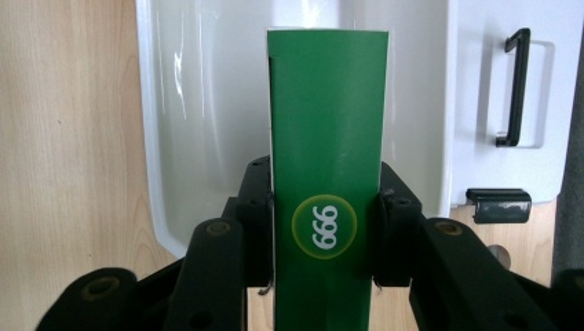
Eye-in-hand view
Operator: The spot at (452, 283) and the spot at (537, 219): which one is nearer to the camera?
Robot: The spot at (452, 283).
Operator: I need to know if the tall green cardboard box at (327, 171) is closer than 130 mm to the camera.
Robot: Yes.
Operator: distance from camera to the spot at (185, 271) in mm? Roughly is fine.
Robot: 58 mm.
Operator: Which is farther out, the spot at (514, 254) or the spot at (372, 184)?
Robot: The spot at (514, 254).
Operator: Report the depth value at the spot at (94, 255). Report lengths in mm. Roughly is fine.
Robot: 276 mm.
